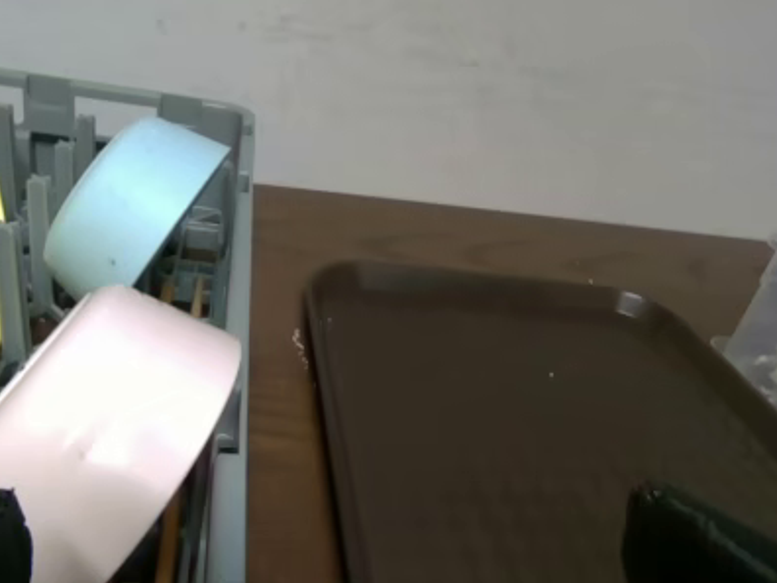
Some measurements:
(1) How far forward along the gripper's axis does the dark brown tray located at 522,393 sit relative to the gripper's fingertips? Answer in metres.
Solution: Approximately 0.259 metres.
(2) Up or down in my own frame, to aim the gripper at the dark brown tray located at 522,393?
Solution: Down.
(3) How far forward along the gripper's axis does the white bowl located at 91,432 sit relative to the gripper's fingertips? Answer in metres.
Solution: Approximately 0.061 metres.
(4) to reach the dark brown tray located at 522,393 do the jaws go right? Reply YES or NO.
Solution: YES.
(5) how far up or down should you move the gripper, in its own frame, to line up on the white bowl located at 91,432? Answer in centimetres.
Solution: 3.1 centimetres down.
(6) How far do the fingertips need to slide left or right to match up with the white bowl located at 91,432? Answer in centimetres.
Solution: 5.7 centimetres to the left.
